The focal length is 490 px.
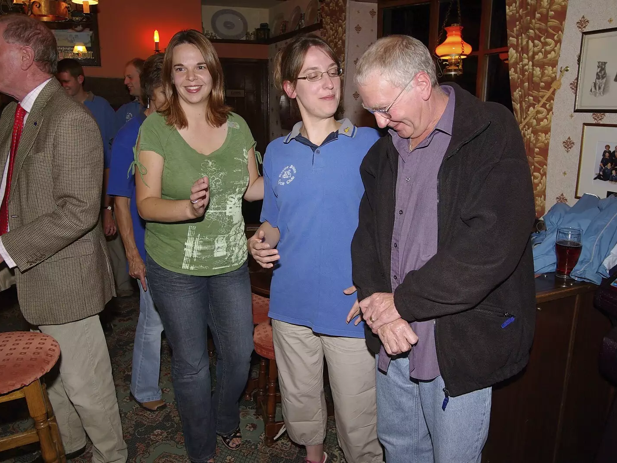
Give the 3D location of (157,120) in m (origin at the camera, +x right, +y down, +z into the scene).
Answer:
(-0.57, -0.42, 1.84)

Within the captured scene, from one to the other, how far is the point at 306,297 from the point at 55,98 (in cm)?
117

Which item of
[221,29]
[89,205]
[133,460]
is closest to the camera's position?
[89,205]

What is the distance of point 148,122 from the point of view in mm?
1833

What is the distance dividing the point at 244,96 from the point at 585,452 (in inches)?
283

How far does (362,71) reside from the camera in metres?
1.36

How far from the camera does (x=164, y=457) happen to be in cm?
228

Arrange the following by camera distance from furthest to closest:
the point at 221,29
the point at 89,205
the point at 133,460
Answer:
the point at 221,29 > the point at 133,460 > the point at 89,205

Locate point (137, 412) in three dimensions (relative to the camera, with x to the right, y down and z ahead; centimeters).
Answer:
(-92, 98, 264)

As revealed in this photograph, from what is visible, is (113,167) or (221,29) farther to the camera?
(221,29)

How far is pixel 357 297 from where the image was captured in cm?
162

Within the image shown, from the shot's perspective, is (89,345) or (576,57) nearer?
(89,345)

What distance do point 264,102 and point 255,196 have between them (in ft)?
21.7

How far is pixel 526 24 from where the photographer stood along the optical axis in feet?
9.12

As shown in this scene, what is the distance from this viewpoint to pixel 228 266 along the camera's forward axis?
1.92 meters

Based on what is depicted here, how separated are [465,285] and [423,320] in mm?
212

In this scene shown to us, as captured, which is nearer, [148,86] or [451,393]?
[451,393]

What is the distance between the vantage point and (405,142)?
1.45 m

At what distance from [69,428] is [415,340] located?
5.58 ft

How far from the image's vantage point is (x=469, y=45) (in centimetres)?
373

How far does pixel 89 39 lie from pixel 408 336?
19.9 feet

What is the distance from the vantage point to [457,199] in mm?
1268

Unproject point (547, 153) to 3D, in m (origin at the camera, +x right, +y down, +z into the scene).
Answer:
(1.35, -0.44, 2.76)
